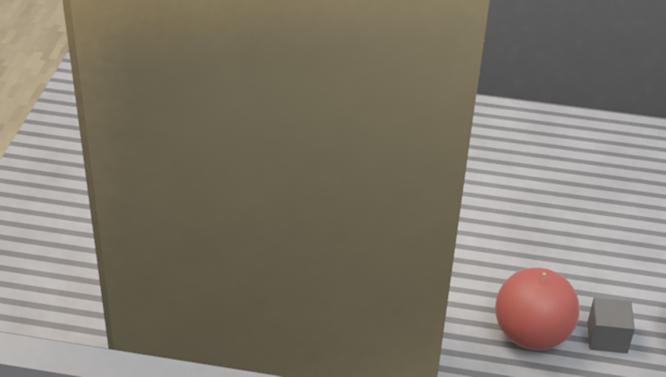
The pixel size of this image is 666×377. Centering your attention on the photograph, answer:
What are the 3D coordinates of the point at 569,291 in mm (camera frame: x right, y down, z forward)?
(229, 100, 1150)

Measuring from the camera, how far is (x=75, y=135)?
1.420 metres

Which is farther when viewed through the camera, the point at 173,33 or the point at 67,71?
the point at 67,71

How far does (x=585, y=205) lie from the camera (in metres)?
1.354

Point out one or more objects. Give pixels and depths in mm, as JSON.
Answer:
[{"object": "block", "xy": [610, 325], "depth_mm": 1160}]

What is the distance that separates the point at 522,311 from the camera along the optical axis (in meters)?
1.138

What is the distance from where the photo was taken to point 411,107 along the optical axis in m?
0.738

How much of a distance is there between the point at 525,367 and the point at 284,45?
0.577 metres

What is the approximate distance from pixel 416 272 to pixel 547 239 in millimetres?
507

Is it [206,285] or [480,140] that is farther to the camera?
[480,140]

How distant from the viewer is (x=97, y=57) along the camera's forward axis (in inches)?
27.09

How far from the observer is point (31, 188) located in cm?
134.3

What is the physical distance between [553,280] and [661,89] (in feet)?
1.943

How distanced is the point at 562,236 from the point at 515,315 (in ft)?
0.657

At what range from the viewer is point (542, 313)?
1.133m

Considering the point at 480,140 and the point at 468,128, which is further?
the point at 480,140

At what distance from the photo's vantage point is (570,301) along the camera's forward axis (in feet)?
3.759

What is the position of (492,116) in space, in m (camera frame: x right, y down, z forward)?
(0.199, -0.089, 1.477)
